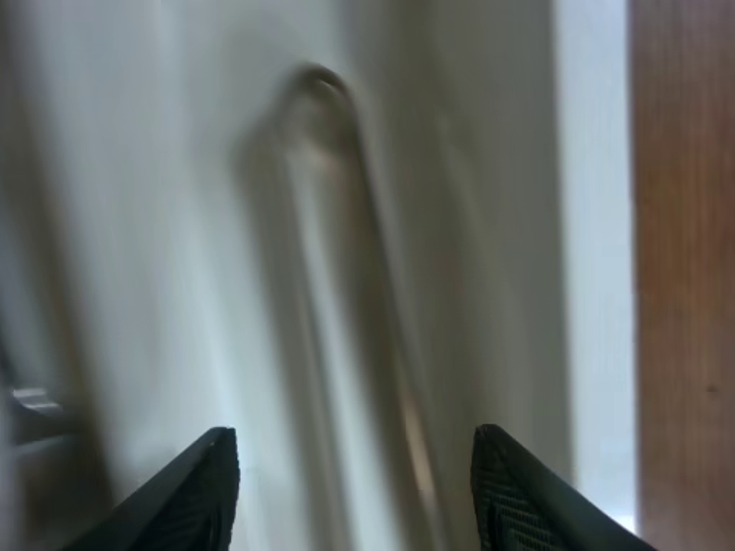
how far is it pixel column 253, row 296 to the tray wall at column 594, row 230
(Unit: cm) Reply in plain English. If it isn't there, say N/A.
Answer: The distance is about 11.1 cm.
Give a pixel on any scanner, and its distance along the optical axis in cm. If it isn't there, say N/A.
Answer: N/A
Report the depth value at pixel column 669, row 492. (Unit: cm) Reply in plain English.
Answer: 18.1 cm, roughly.
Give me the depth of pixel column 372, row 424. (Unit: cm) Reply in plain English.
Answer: The camera is 16.2 cm from pixel column 372, row 424.
